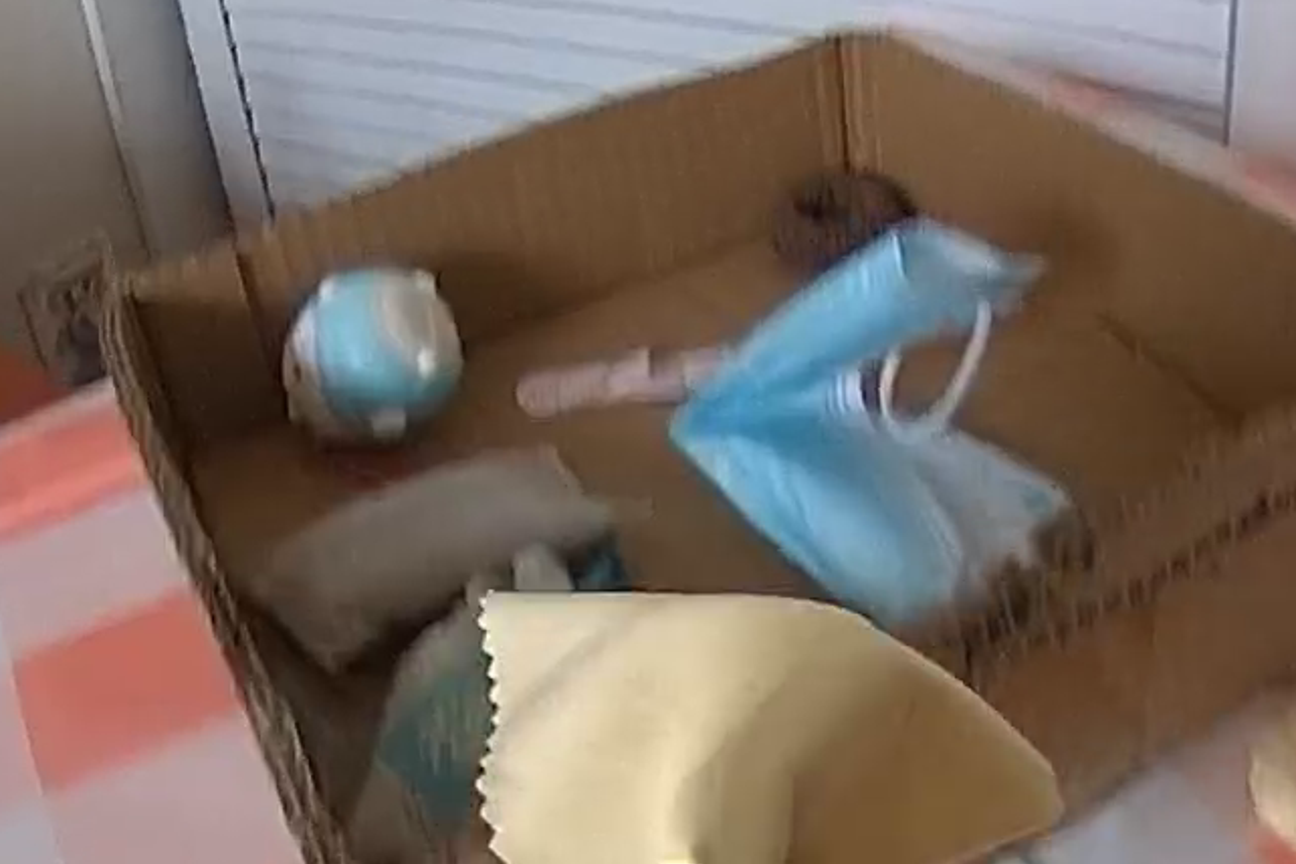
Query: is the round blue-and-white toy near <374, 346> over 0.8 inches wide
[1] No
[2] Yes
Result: [2]
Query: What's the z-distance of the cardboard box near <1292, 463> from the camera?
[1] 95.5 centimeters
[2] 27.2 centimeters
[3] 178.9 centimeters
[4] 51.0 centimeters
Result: [2]
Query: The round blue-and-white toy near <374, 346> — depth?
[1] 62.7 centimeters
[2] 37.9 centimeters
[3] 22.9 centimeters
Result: [2]
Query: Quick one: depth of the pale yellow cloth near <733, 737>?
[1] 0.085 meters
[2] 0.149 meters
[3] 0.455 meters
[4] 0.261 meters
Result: [2]
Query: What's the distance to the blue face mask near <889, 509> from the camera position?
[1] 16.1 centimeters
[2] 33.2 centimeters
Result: [2]
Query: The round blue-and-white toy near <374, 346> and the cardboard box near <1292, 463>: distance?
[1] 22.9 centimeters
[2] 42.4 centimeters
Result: [1]
